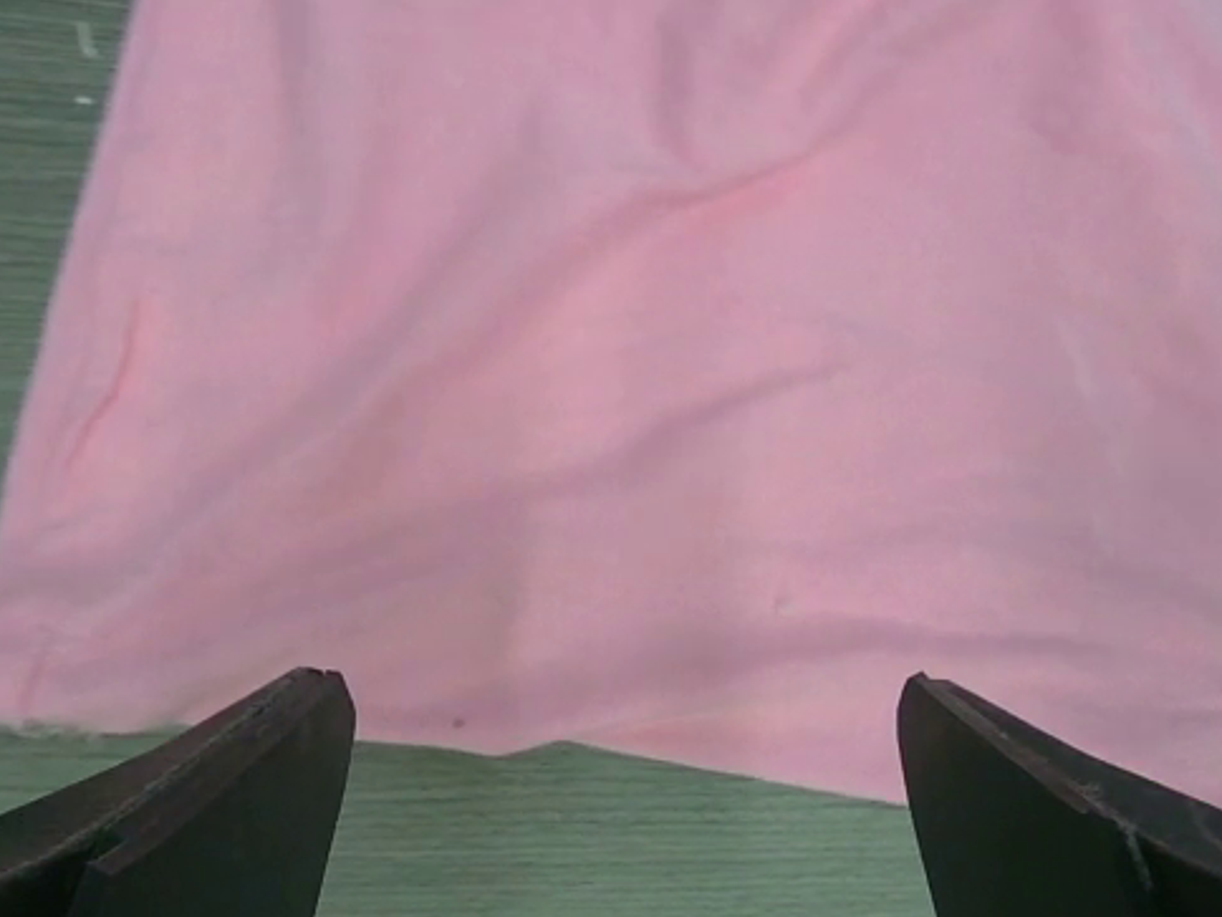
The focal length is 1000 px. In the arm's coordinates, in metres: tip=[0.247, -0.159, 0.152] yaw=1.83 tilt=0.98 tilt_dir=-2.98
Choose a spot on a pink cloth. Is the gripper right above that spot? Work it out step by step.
Pink cloth: pixel (629, 362)
Spot straight below the gripper: (564, 694)
Error right in the image ≈ 0.020 m
Error up in the image ≈ 0.097 m
Image right, in the arm's axes = (cos(yaw), sin(yaw)) = (cos(1.83), sin(1.83)) = (-0.256, 0.967)
Image up, in the arm's axes = (-sin(yaw), cos(yaw)) = (-0.967, -0.256)
Move = error right × image right + error up × image up = 0.020 × (-0.256, 0.967) + 0.097 × (-0.967, -0.256) = (-0.099, -0.005) m
Target = tip + move = (0.247, -0.159) + (-0.099, -0.005) = (0.148, -0.164) m
Distance to move = √((-0.099)² + (-0.005)²) = 0.099 m
Lined up (within 0.02 m)? 0.099 ≥ 0.02, so no
